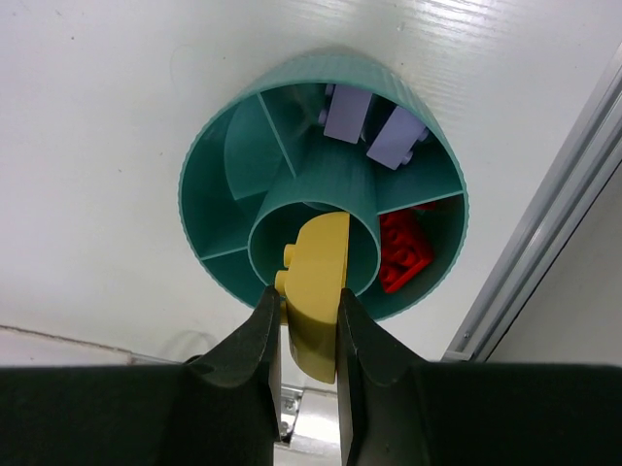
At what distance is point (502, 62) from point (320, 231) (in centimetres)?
17.1

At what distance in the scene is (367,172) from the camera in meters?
0.21

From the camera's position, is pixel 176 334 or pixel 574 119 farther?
pixel 176 334

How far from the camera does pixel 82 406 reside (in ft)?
0.10

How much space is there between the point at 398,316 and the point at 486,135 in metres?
0.18

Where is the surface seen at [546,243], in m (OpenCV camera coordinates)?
(0.194, 0.005, 0.322)

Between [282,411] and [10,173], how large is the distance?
0.34m

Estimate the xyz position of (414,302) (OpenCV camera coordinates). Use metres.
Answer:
(0.055, 0.037, 0.220)

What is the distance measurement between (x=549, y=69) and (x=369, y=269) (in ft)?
0.56

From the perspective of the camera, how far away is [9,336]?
1.428ft

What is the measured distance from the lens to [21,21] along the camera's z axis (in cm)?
24.6

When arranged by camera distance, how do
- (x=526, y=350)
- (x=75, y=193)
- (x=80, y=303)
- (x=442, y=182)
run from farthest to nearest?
(x=80, y=303) → (x=526, y=350) → (x=75, y=193) → (x=442, y=182)

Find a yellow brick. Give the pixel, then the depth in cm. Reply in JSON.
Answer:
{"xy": [319, 262], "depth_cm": 14.0}

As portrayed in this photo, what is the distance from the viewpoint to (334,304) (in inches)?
5.07

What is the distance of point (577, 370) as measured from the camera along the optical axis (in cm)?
3.4

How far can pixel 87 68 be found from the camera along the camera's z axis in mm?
258

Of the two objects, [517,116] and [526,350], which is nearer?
[517,116]

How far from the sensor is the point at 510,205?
0.923ft
